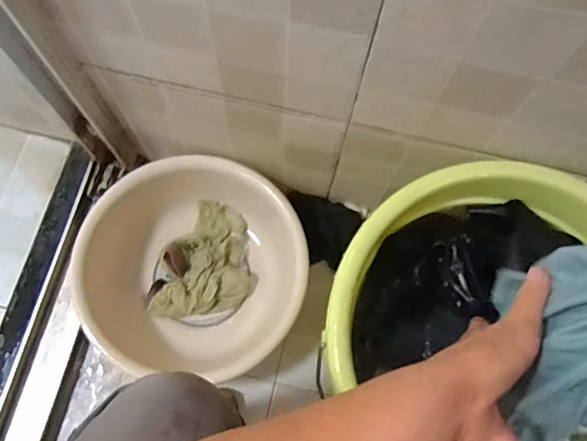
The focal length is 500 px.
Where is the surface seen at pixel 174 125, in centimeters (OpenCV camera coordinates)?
(-15.9, -12.8, 67.1)

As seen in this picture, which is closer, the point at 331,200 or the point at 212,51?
the point at 212,51

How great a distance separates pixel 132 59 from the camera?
550 millimetres

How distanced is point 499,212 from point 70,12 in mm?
497

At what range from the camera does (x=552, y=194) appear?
527 mm

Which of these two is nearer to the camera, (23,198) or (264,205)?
(264,205)

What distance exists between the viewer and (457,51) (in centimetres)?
42.3

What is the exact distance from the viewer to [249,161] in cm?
72.9

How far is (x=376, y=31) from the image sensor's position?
42.0 cm

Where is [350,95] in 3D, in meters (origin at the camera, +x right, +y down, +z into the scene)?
(0.059, -0.129, 0.518)

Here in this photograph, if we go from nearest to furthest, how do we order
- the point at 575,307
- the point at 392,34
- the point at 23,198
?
the point at 575,307 < the point at 392,34 < the point at 23,198

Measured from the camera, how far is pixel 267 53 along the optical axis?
1.574 feet

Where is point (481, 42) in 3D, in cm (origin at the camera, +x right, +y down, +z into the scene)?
(15.1, -14.4, 40.4)

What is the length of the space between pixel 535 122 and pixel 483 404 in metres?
0.297

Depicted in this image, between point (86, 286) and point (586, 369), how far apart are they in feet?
2.154

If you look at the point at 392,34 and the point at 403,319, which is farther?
the point at 403,319

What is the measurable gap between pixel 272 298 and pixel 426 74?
16.51 inches

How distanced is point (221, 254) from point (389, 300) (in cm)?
31.4

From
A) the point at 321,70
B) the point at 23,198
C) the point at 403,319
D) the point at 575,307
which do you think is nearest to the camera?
the point at 575,307

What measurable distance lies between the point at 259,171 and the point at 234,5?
342 mm

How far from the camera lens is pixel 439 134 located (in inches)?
21.86

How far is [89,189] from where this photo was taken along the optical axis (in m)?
0.780

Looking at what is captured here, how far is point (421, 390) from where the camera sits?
0.294m
